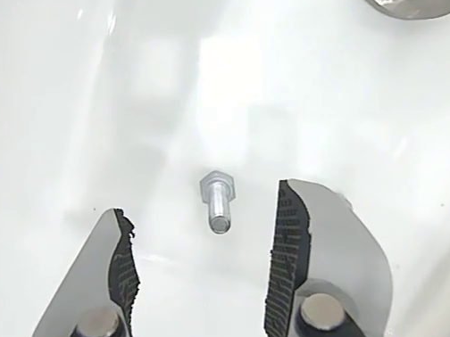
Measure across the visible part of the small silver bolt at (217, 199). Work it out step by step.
True size: about 2.6 cm
Edge pixels: (217, 170), (217, 234)
Apparent size = 234 - 170 = 64 px
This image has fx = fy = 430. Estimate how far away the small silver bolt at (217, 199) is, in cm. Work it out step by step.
Distance = focal length * true size / apparent size = 430 * 2.6 / 64 = 17.5 cm
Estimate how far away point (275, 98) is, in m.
0.165
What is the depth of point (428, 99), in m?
0.167
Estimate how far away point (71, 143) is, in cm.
16.9
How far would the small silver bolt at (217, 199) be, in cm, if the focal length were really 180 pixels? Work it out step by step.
Distance = focal length * true size / apparent size = 180 * 2.6 / 64 = 7.3 cm
